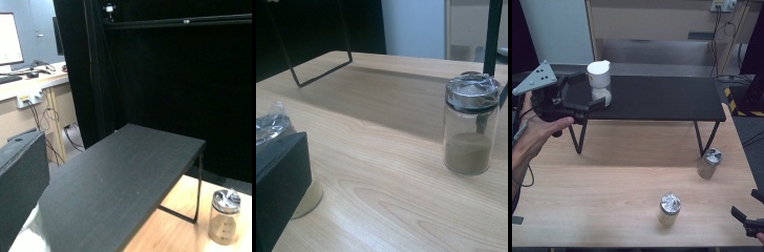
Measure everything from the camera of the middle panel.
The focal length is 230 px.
<question>Please tell me how long the leg-side jar at x=473, y=125 is.</question>
<answer>0.131 metres</answer>
<question>Planning a pinch grasp on the leg-side jar at x=473, y=125: how wide is it?</question>
<answer>0.061 metres</answer>
<question>How far into the scene is the leg-side jar at x=473, y=125, counting from the camera?</question>
<answer>0.259 metres</answer>
